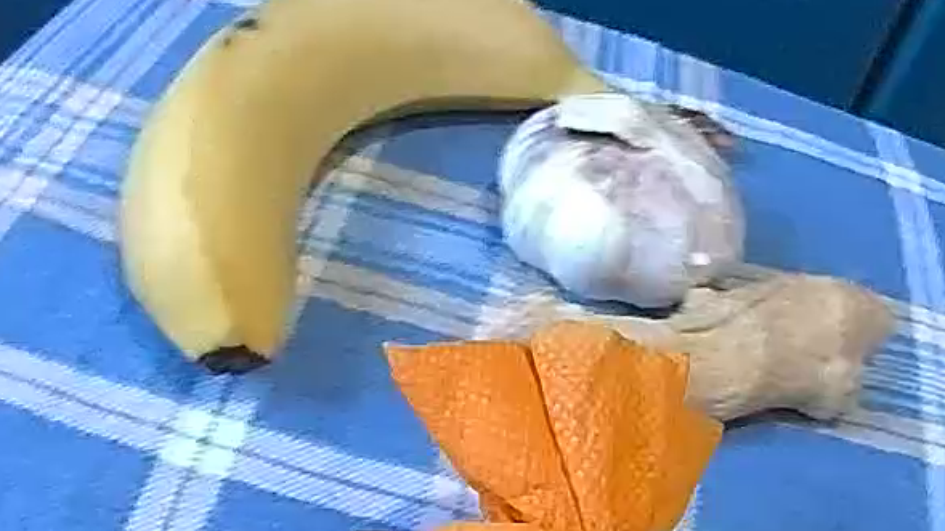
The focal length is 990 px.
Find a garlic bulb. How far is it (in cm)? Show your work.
Location: (618, 199)
Edges: (504, 201), (738, 201)
Size in the image = 738 - 504 = 234 px
Physical size: about 5.0 cm
Depth = focal length * physical size / size in the image = 990 * 5.0 / 234 = 21.2 cm
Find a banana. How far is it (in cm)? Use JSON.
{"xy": [332, 53], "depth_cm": 21.4}
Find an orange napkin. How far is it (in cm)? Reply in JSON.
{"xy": [573, 430], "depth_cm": 12.2}
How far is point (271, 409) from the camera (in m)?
0.180
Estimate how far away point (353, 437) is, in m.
0.180
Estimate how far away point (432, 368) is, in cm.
12.9
